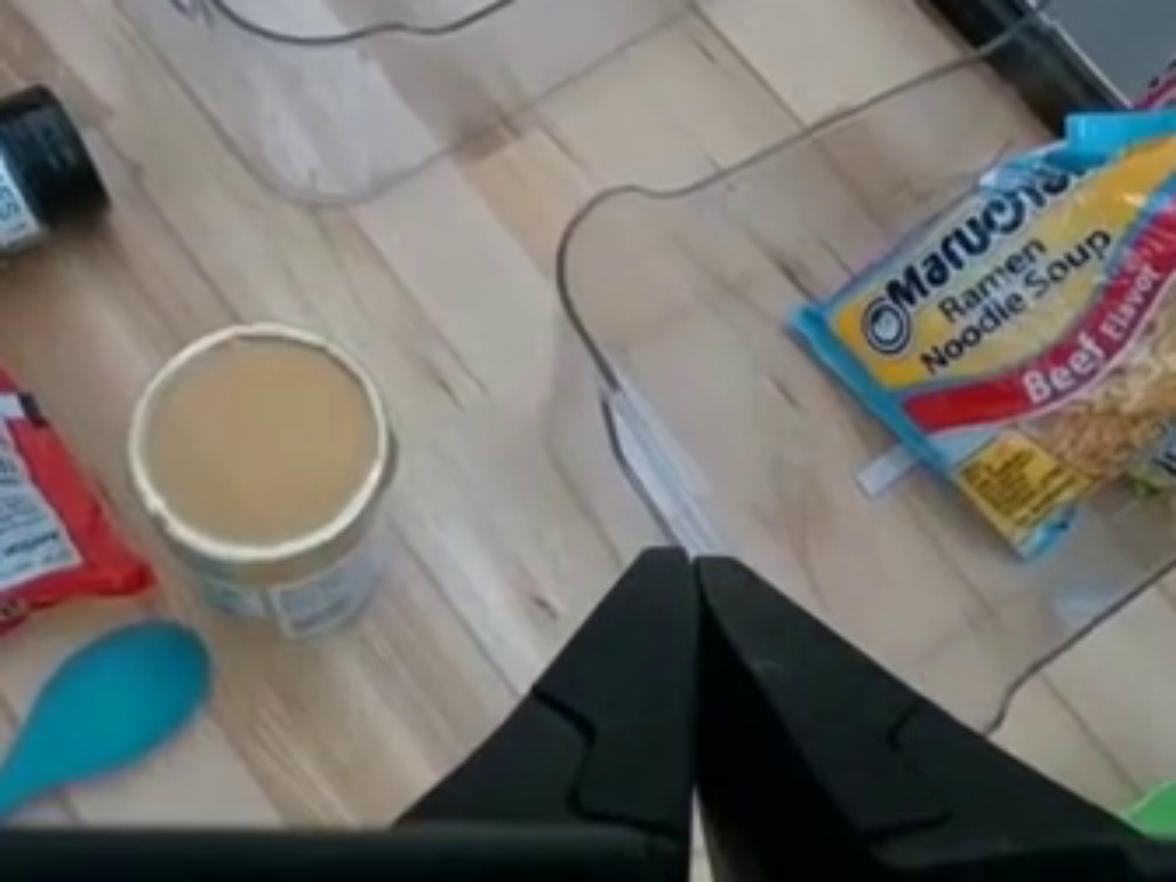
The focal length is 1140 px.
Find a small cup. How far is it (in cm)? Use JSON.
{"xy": [264, 467], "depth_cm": 25.9}
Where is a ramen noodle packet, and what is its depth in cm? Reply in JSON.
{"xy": [1114, 330], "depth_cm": 34.6}
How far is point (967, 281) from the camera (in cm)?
36.5
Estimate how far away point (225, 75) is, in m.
0.396
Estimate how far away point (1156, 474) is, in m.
0.400
